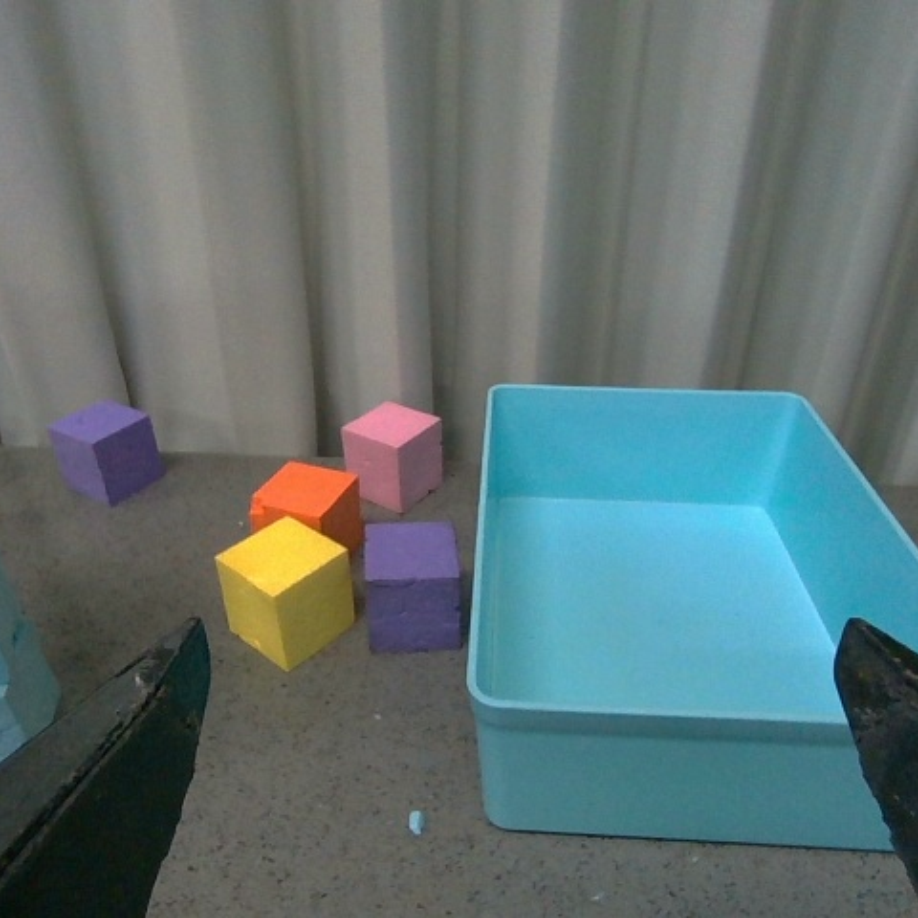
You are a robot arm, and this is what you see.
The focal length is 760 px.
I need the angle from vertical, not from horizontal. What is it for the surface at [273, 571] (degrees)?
87
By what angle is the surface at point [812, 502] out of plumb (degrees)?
3
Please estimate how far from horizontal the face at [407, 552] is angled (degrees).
1
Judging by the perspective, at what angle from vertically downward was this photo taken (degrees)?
61
